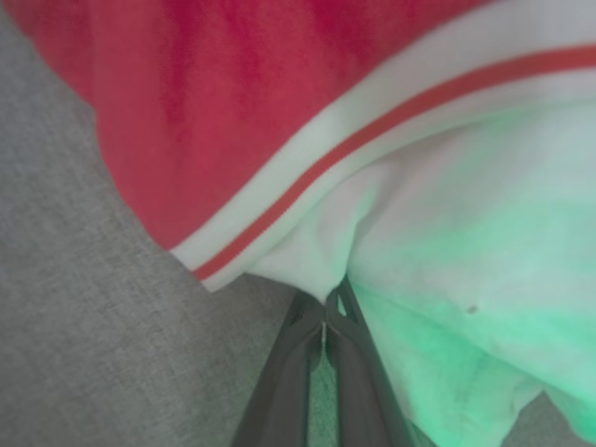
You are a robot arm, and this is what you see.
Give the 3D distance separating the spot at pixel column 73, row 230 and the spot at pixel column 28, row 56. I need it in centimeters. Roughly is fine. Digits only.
4

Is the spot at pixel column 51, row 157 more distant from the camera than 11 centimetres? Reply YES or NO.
NO

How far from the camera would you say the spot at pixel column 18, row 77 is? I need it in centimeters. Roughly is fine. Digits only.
8

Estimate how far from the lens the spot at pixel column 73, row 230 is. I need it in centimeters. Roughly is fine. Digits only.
8

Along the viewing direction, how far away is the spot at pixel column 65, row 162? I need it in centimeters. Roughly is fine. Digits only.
8

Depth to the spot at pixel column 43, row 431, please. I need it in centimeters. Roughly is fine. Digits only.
9

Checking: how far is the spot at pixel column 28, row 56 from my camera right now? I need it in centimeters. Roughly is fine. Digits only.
8

